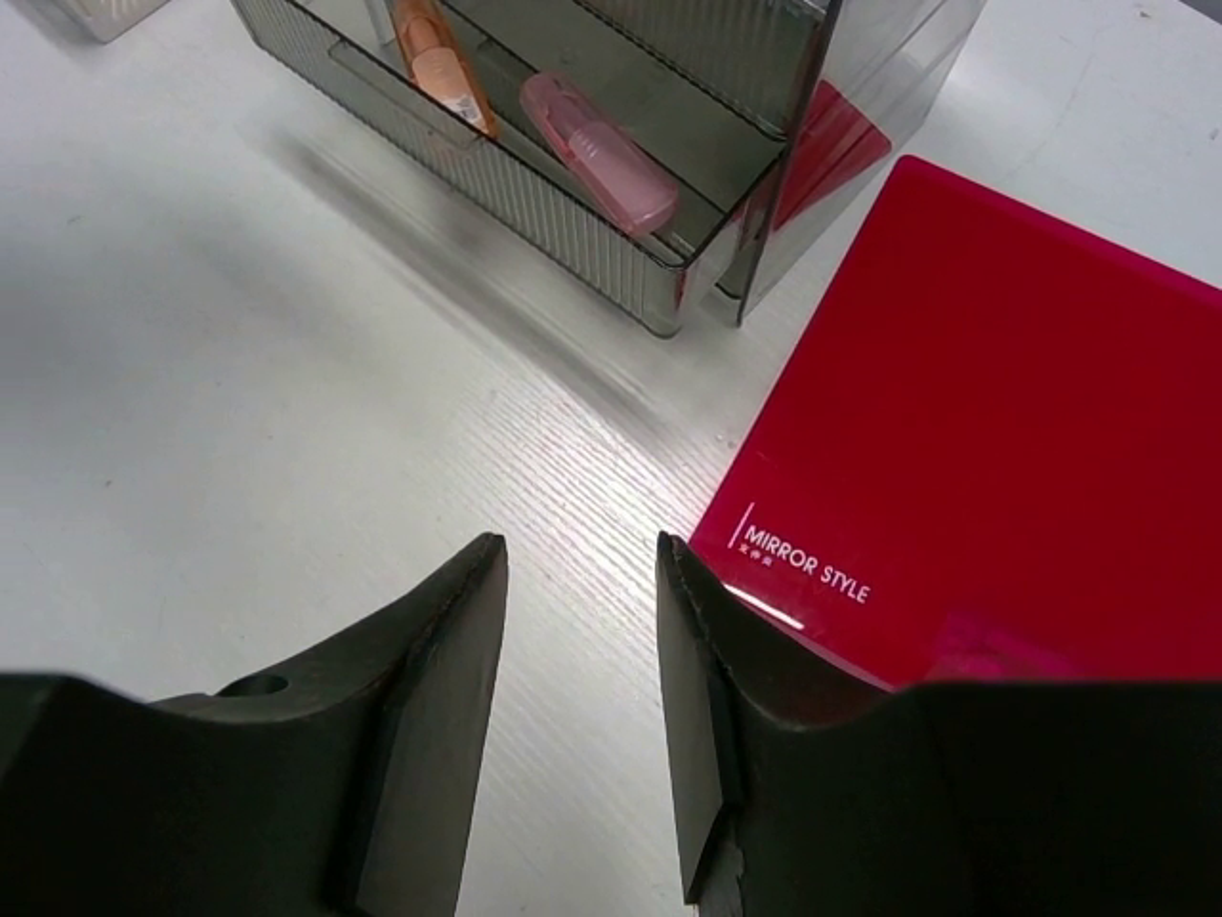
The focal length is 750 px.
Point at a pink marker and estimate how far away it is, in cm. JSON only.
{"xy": [631, 186], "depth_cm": 28.6}
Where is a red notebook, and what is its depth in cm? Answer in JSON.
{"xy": [974, 486], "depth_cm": 31.2}
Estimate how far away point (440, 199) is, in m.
0.370
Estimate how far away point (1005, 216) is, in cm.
36.0
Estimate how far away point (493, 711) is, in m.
0.294
